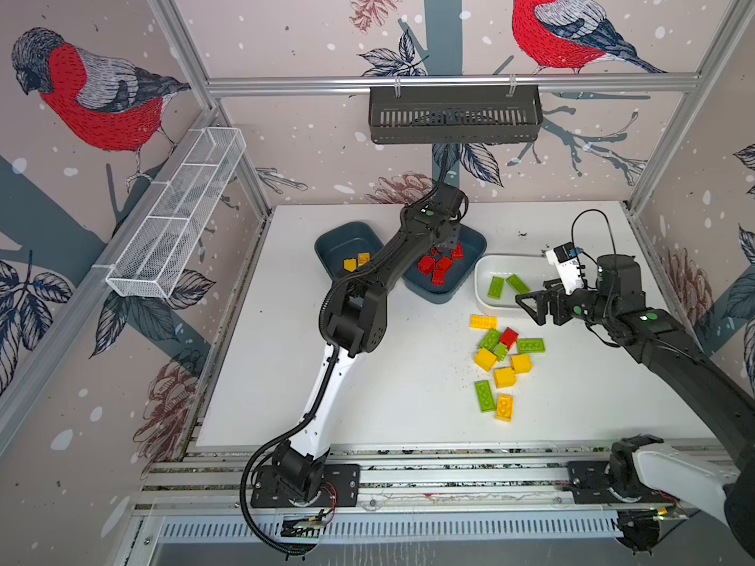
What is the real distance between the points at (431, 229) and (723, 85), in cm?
79.8
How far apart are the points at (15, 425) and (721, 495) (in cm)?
88.3
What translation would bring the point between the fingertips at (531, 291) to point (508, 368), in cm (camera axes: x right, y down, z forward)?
-3.5, 18.4, 6.0
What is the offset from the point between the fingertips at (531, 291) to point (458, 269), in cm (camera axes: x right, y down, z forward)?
-13.8, -3.1, 21.0
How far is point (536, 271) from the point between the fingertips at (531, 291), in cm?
25.8
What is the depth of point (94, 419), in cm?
65.4
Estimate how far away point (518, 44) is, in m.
0.928
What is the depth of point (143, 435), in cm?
75.5
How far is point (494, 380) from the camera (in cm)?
87.5
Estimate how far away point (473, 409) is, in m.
0.845
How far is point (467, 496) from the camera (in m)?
0.733
